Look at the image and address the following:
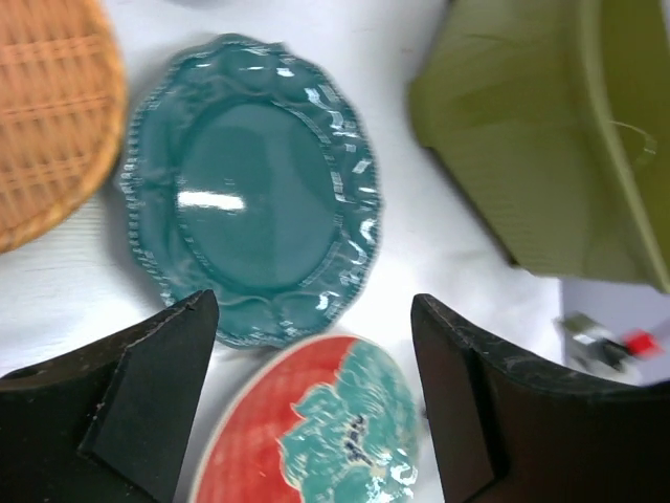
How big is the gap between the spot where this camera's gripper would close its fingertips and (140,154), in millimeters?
137

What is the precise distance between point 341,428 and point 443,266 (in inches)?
8.14

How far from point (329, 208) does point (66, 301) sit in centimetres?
18.9

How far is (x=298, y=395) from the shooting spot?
300 mm

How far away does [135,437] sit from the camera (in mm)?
89

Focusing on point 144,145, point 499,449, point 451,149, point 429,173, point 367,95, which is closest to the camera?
point 499,449

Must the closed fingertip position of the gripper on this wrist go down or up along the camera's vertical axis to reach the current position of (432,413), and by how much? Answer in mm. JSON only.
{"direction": "down", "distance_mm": 29}

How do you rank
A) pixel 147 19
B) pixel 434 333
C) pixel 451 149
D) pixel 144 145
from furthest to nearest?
pixel 451 149, pixel 147 19, pixel 144 145, pixel 434 333

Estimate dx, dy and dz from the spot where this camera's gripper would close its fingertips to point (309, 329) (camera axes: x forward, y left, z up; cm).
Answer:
(14.5, 0.7, -3.6)

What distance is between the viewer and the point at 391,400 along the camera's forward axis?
0.357m

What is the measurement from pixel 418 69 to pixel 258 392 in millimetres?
351

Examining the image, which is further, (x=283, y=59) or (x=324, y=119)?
(x=324, y=119)

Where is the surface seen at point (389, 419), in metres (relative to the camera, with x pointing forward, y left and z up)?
(0.360, -0.055, -0.144)

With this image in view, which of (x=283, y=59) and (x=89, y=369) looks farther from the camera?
(x=283, y=59)

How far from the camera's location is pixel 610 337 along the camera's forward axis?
0.335 m

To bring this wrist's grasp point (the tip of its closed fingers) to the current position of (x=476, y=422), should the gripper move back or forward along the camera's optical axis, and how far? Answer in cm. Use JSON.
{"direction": "back", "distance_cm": 6.6}

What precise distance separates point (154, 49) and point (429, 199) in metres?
0.290

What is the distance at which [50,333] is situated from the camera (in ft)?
0.687

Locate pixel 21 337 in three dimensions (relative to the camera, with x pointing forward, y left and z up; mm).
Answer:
(201, 151, -41)

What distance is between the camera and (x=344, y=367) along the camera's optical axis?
32.6 cm

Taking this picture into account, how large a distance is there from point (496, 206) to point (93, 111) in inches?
15.05

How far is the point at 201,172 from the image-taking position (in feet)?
0.849

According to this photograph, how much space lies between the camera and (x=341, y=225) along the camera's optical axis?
332mm

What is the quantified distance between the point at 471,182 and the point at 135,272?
333mm

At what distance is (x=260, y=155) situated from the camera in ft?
0.945

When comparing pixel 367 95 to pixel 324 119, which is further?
pixel 367 95

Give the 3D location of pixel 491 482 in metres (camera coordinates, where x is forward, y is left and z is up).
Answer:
(0.077, -0.031, -0.043)
